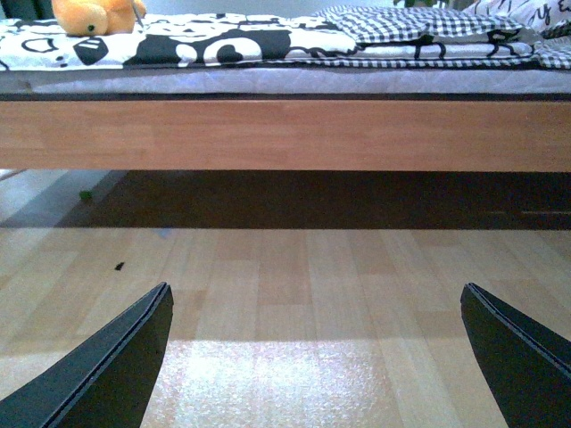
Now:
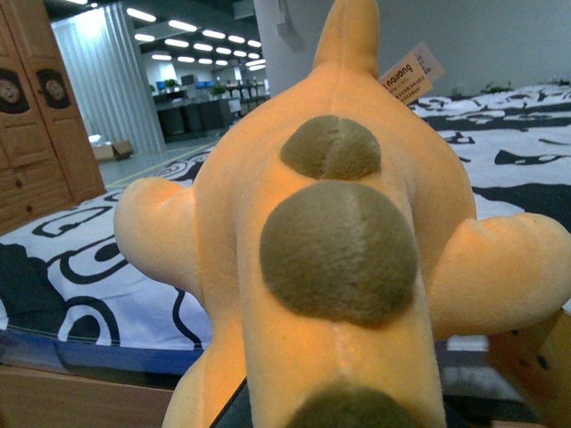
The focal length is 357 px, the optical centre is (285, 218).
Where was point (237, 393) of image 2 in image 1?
on the gripper
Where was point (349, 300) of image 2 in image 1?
moved
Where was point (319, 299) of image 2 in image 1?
moved
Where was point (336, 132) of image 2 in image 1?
moved
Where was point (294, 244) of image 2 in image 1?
moved
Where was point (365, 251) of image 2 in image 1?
moved
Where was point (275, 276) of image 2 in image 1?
moved
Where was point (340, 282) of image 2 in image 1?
moved
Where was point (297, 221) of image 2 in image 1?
moved
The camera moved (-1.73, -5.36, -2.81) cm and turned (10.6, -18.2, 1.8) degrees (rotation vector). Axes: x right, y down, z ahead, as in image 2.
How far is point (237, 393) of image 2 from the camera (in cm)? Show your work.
In image 1: it moves with the camera, so can't triangulate
Estimated depth ≈ 6.3 cm
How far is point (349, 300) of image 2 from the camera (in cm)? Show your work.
In image 1: it moved, so can't triangulate
Estimated depth ≈ 5.1 cm
